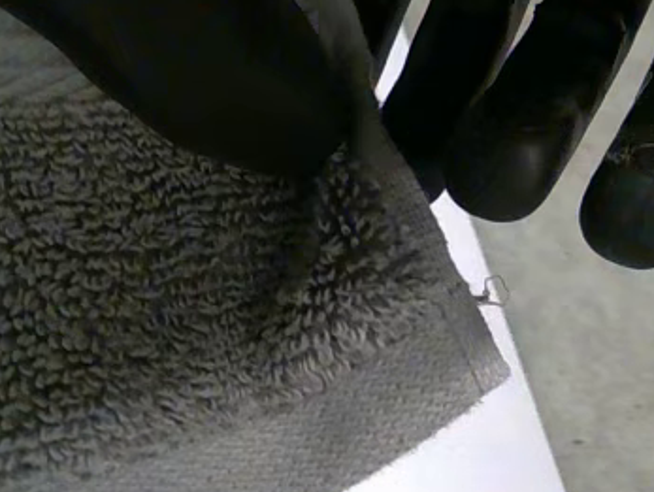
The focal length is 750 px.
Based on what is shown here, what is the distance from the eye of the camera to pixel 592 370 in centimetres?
46.1

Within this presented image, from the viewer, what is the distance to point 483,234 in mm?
502

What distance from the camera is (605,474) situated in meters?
0.452

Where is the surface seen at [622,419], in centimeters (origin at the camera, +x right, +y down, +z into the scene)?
(18.7, 11.0, 44.9)

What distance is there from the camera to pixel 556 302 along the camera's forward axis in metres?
0.475

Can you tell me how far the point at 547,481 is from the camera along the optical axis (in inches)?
17.19

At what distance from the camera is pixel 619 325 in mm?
455

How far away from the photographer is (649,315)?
447mm

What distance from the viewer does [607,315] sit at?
0.459 metres

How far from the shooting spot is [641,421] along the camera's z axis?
444mm
